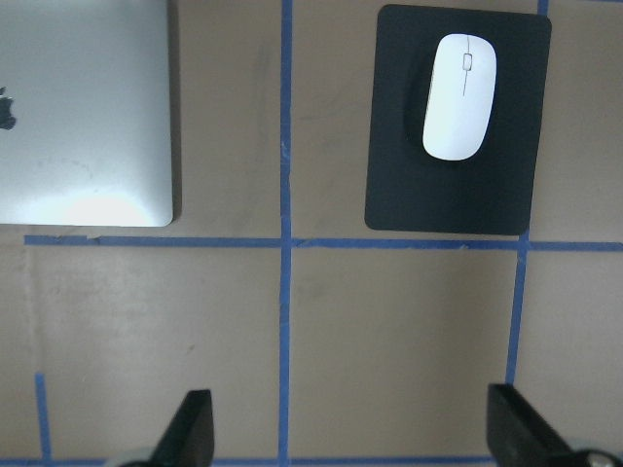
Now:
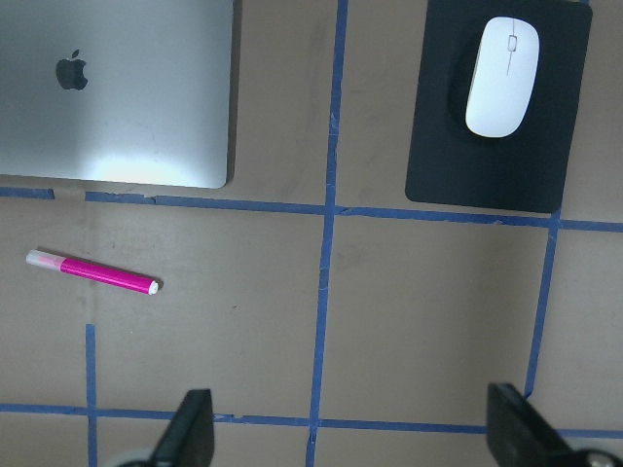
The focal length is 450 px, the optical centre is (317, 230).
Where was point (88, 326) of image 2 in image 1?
[37, 375]
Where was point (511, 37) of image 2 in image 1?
[466, 55]
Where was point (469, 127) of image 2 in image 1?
[428, 151]
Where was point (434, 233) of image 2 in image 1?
[397, 261]
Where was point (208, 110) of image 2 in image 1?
[150, 144]
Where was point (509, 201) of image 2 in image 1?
[474, 225]
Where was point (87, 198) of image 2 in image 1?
[26, 243]
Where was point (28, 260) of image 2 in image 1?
out of view
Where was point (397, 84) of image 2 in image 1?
[350, 108]
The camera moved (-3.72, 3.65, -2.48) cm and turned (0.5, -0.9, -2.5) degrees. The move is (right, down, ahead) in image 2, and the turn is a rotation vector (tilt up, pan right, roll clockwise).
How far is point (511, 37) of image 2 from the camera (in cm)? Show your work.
Same point in image 1: (466, 55)
Lens distortion: small
Without the rotation = (466, 55) rotated by (-0.5, 0.9, 2.5) degrees = (481, 65)
Shift in x = 481 - 511 = -30 px
Pixels from centre = 481 - 317 = 164 px
Depth = (focal length * move right - pixels from centre * move ahead) / shift = (450 * (-3.72) - 164 * (-2.48)) / (-30) = (-1674 - (-406.72)) / (-30) = -1267.28 / (-30) = 42.2 cm
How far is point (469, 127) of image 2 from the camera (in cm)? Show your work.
Same point in image 1: (428, 151)
Lens distortion: small
Without the rotation = (428, 151) rotated by (-0.5, 0.9, 2.5) degrees = (439, 160)
Shift in y = 160 - 127 = 33 px
Pixels from centre = 160 - 230 = -70 px
Depth = (focal length * move down - pixels from centre * move ahead) / shift = (450 * 3.65 - (-70) * (-2.48)) / 33 = (1642.5 - 173.6) / 33 = 1468.9 / 33 = 44.5 cm
